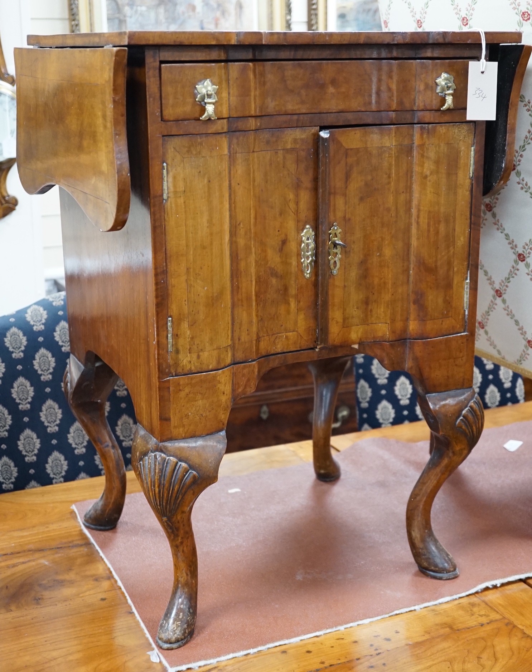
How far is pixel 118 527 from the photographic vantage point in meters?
1.57

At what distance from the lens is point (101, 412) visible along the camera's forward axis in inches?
61.3

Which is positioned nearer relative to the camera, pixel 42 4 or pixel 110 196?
pixel 110 196

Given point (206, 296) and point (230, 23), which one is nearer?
point (206, 296)

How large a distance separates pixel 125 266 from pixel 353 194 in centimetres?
35

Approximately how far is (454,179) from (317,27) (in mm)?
1380

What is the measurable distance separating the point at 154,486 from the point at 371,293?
17.0 inches

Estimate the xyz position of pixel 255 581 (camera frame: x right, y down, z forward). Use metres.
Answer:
(-0.02, 0.40, 1.39)

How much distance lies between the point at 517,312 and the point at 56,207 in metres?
1.41

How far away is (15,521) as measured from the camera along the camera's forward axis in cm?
157

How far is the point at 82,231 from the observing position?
1.39 m

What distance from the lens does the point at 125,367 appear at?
1285 mm

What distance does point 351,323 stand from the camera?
1288mm

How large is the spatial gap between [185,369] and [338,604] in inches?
18.0

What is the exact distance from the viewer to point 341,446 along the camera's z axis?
75.4 inches

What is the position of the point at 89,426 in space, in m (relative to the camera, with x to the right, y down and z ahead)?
(-0.32, 0.17, 1.55)

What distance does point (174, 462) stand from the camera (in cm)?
120

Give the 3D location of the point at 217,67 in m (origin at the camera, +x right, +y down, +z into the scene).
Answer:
(-0.06, -0.35, 1.10)

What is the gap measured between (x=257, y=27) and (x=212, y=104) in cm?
145

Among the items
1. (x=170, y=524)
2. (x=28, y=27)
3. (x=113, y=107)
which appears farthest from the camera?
(x=28, y=27)

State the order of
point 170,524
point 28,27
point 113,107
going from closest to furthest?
point 113,107 < point 170,524 < point 28,27

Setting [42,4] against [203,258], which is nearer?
[203,258]

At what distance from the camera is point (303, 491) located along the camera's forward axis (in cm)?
171
